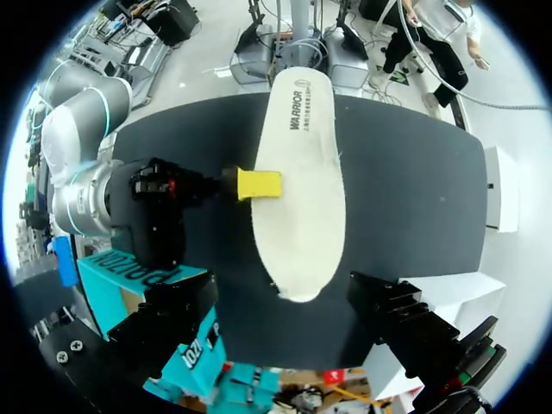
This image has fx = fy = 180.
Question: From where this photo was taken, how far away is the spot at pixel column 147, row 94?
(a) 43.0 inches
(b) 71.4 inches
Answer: a

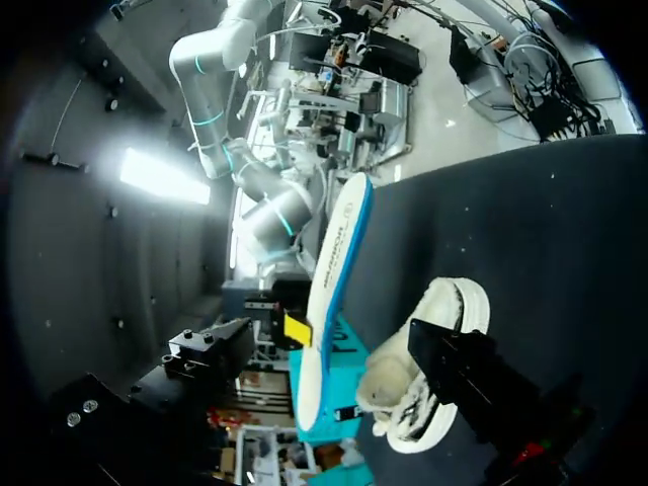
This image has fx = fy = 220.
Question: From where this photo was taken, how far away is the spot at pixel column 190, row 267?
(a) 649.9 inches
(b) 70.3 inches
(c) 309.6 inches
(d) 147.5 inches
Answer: d

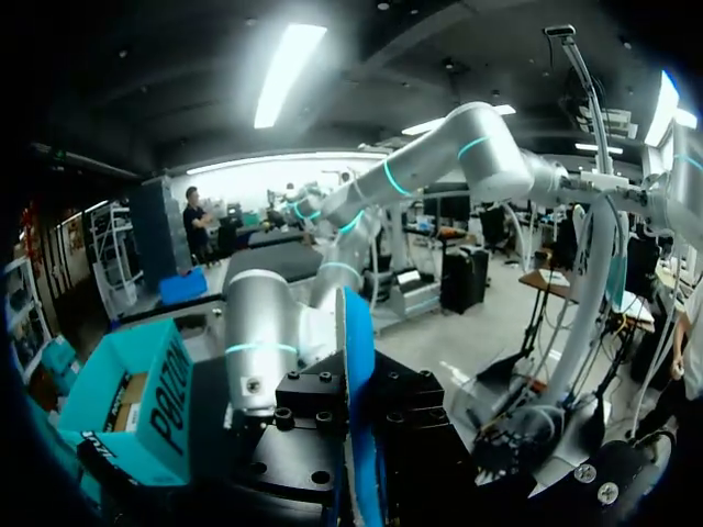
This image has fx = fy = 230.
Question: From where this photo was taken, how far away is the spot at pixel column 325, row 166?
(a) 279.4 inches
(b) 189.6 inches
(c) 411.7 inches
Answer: b

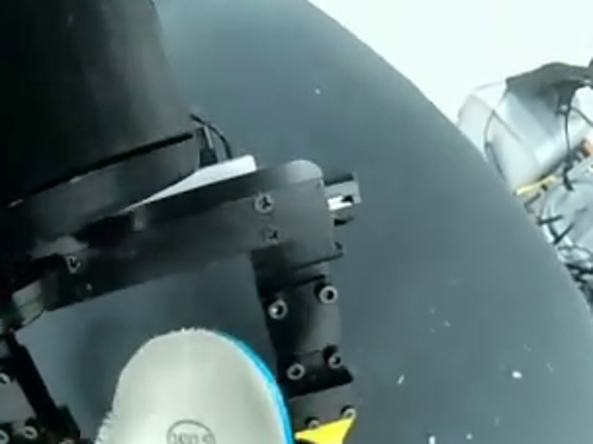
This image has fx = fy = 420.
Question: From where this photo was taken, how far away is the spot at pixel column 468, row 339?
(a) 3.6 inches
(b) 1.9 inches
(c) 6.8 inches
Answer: c

